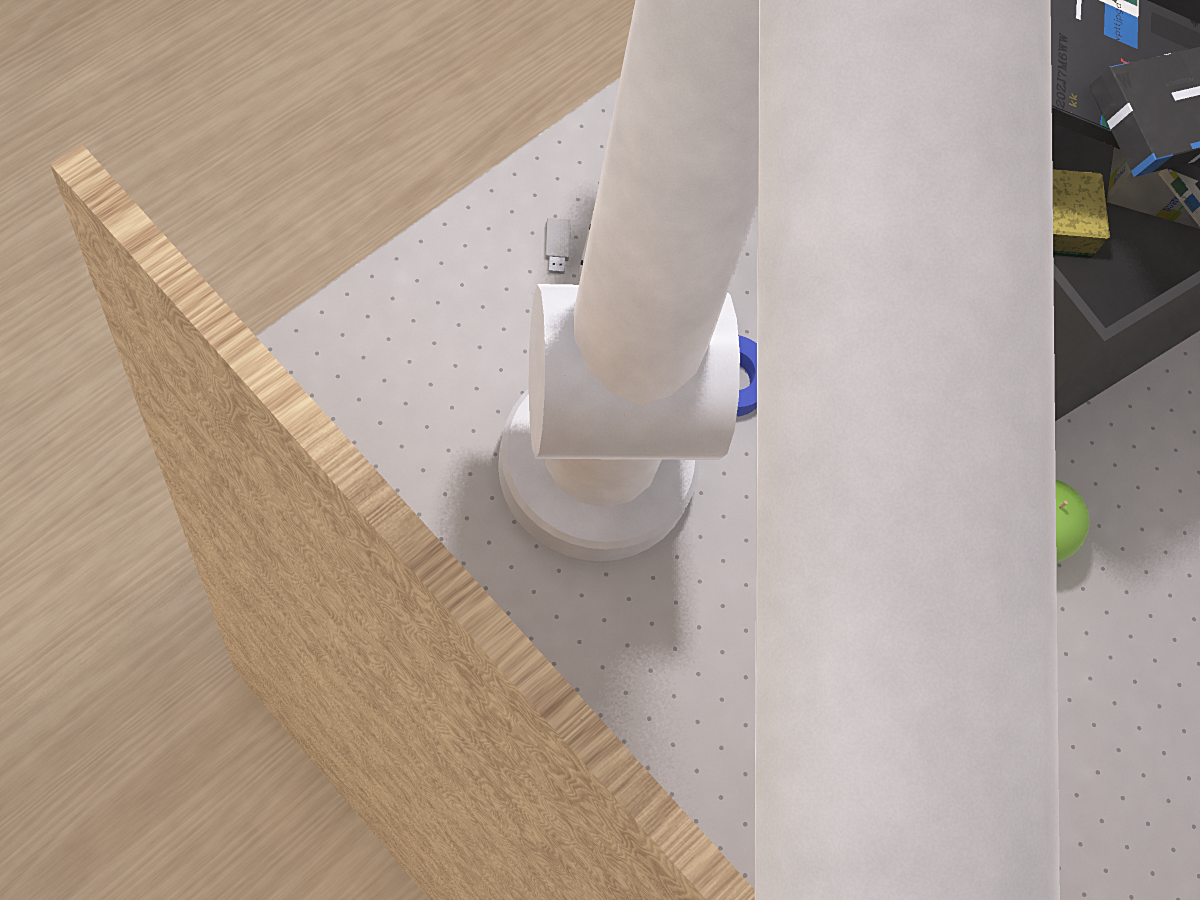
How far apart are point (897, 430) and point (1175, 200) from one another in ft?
3.098

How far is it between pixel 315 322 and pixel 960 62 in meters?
0.792

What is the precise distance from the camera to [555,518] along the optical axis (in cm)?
107.1

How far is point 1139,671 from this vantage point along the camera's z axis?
44.17 inches

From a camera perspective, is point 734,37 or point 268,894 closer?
point 734,37

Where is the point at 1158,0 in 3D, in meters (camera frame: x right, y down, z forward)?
(0.474, -0.381, 1.326)

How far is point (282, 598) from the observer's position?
1153 millimetres

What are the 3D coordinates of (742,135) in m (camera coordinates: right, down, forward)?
(0.065, -0.143, 0.710)

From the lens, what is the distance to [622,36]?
2.215 m

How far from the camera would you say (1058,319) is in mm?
992

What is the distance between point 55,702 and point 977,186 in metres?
1.584

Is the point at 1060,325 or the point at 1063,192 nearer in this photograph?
the point at 1060,325

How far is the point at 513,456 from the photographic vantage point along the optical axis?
1.084 m

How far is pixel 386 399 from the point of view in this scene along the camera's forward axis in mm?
1125

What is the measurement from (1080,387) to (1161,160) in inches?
6.42

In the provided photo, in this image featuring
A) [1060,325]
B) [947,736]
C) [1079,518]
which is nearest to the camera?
[947,736]

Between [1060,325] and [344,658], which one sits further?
[344,658]

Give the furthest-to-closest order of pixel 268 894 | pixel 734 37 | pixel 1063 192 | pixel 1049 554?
pixel 268 894, pixel 1063 192, pixel 734 37, pixel 1049 554

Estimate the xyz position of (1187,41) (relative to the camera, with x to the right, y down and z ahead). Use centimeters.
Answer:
(43.2, -30.1, 115.0)

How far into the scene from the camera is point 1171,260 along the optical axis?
4.112 feet

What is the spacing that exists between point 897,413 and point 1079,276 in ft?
2.948

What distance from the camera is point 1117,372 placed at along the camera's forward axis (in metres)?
1.151

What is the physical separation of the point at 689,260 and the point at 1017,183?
15.26 inches
